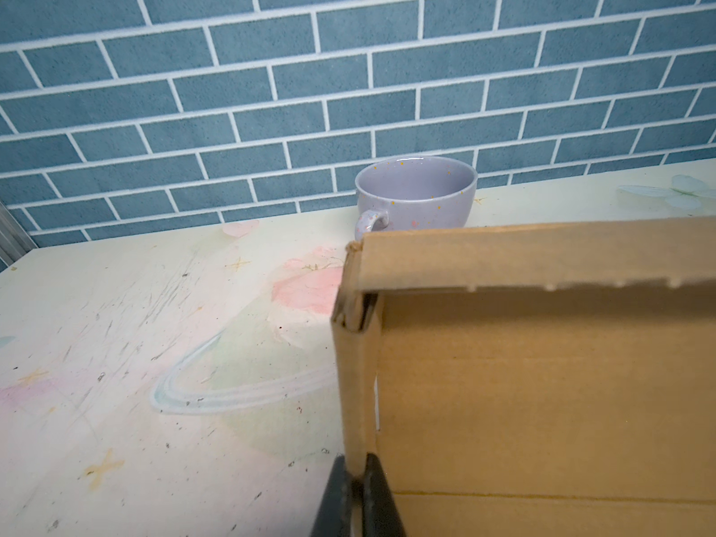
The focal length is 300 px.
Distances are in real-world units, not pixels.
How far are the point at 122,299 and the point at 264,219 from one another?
0.657 ft

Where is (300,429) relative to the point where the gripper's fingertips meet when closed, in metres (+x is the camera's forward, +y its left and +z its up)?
(0.103, 0.036, -0.042)

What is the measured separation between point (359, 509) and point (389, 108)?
1.465ft

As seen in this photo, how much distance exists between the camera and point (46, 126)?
0.407m

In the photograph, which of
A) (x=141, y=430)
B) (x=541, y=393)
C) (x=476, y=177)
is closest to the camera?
(x=541, y=393)

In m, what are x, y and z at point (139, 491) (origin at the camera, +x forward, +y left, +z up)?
(0.171, 0.132, -0.126)

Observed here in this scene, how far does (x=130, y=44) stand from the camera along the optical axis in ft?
1.228

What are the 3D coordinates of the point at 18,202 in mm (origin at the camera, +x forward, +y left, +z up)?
(452, 506, 93)

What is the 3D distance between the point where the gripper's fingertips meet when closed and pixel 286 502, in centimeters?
10.2

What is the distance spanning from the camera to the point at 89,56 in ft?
1.230

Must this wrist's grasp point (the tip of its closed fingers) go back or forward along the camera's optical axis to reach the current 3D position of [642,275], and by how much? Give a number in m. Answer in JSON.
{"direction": "back", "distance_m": 0.026}

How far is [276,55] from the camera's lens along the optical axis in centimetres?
39.2

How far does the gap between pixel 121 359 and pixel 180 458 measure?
126 mm

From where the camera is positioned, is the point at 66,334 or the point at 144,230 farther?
the point at 144,230

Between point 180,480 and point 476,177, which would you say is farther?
point 476,177

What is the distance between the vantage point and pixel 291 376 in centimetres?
22.7

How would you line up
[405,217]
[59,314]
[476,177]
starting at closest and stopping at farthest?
[405,217], [476,177], [59,314]

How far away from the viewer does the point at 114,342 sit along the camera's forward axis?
0.903ft

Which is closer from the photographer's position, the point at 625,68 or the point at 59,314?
the point at 59,314

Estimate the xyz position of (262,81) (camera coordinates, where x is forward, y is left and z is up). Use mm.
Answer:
(404, 123, 222)

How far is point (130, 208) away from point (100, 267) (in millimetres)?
121

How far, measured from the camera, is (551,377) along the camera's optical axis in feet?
0.369

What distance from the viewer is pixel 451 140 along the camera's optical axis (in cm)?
46.5

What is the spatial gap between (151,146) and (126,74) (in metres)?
0.078

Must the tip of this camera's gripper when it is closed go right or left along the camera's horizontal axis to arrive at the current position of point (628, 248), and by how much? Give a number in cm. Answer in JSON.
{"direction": "right", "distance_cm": 6.5}

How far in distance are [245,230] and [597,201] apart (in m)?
0.476

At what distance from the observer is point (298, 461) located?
6.95 inches
